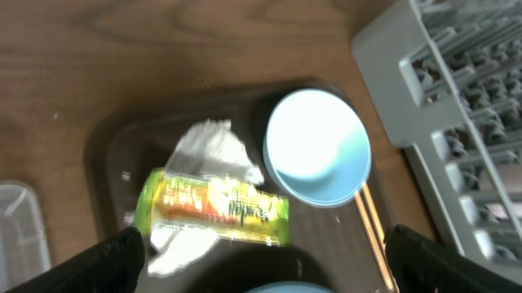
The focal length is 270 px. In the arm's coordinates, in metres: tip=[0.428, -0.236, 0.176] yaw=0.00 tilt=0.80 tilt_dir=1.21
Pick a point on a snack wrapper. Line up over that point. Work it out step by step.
Snack wrapper: pixel (216, 203)
Spot straight below the gripper: (204, 230)
Gap right in the image ≈ 0.010 m
Gap up in the image ≈ 0.023 m
Image right, in the arm's axes = (cos(yaw), sin(yaw)) = (cos(0.00), sin(0.00)) = (1.000, 0.000)
Image up, in the arm's axes = (-sin(yaw), cos(yaw)) = (0.000, 1.000)
Move = gap right × image right + gap up × image up = 0.010 × (1.000, 0.000) + 0.023 × (0.000, 1.000) = (0.010, 0.023) m
New position = tip + move = (0.428, -0.236) + (0.010, 0.023) = (0.438, -0.213) m
Distance to move = √(0.010² + 0.023²) = 0.025 m
Lined up already (within 0.02 m)? 0.025 ≥ 0.02, so no
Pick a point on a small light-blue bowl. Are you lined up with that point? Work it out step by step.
Small light-blue bowl: pixel (316, 146)
Spot straight below the gripper: (204, 230)
Gap right in the image ≈ 0.130 m
Gap up in the image ≈ 0.097 m
Image right, in the arm's axes = (cos(yaw), sin(yaw)) = (cos(0.00), sin(0.00)) = (1.000, 0.000)
Image up, in the arm's axes = (-sin(yaw), cos(yaw)) = (0.000, 1.000)
Move = gap right × image right + gap up × image up = 0.130 × (1.000, 0.000) + 0.097 × (0.000, 1.000) = (0.130, 0.097) m
New position = tip + move = (0.428, -0.236) + (0.130, 0.097) = (0.558, -0.139) m
Distance to move = √(0.130² + 0.097²) = 0.162 m
Lined up (within 0.02 m)? 0.162 ≥ 0.02, so no
